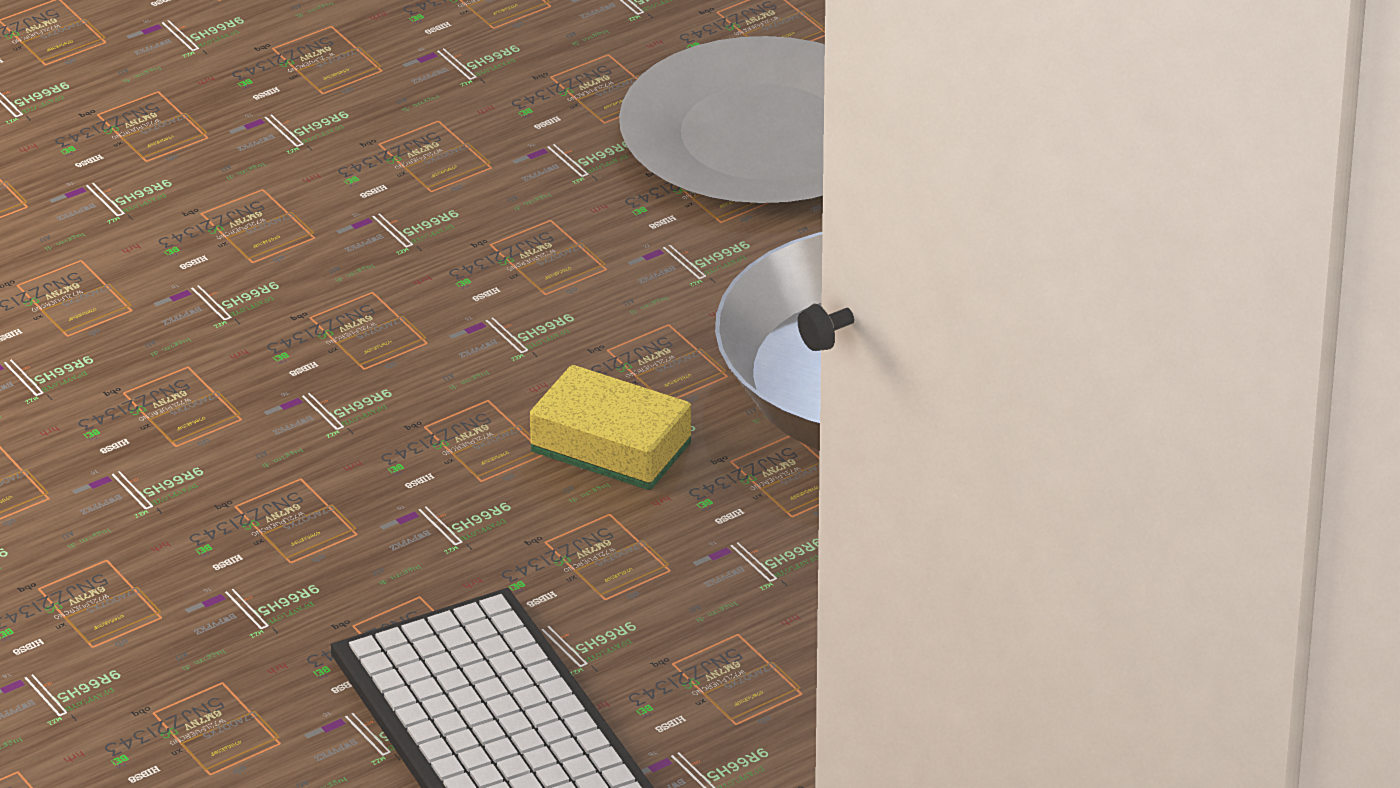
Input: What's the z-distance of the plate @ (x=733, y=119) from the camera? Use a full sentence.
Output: The z-distance from the camera to the plate @ (x=733, y=119) is 4.13 metres.
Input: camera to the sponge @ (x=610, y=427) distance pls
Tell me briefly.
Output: The depth at the sponge @ (x=610, y=427) is 3.78 metres.
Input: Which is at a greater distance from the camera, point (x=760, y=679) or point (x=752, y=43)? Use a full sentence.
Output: Between point (x=760, y=679) and point (x=752, y=43), the object deeper in the scene is point (x=752, y=43).
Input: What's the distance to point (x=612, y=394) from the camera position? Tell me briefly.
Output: Point (x=612, y=394) is at a depth of 3.81 metres.
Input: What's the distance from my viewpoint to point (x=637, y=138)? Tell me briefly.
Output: Point (x=637, y=138) has a depth from the camera of 4.09 metres.
